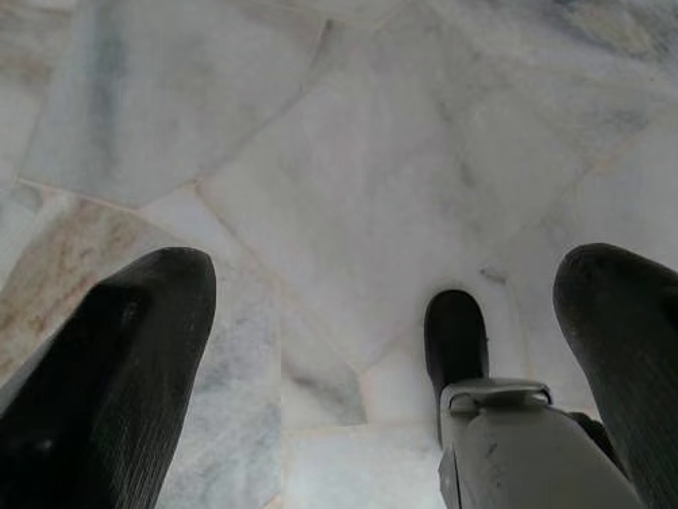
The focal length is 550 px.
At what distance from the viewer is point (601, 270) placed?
0.09 m

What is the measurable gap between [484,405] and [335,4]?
57.2cm

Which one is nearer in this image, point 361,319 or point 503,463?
point 503,463

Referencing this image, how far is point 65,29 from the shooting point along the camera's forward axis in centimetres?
74.8

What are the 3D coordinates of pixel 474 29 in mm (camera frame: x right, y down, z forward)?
(176, -291, 692)

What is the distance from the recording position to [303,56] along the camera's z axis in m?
0.71

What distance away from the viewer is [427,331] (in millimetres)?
655

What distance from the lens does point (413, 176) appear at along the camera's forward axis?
0.68 meters

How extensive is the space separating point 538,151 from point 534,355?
249 mm

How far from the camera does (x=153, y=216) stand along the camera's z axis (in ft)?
2.33

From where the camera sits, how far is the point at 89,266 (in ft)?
2.34

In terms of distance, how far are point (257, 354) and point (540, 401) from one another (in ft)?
1.38

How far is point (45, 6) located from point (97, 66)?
0.412 ft

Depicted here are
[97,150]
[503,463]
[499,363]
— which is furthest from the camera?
[97,150]

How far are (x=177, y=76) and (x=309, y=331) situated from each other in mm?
379

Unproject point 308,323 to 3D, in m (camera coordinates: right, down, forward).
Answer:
(-0.036, 0.084, 0.680)

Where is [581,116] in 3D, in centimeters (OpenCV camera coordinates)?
(30.4, -17.2, 67.2)

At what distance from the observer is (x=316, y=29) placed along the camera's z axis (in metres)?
0.71

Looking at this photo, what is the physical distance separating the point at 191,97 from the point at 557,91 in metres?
0.47

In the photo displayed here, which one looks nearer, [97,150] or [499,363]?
[499,363]

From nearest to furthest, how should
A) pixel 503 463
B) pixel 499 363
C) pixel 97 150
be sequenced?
pixel 503 463 < pixel 499 363 < pixel 97 150

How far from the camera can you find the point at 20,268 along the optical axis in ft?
2.38

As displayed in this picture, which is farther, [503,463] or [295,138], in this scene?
[295,138]
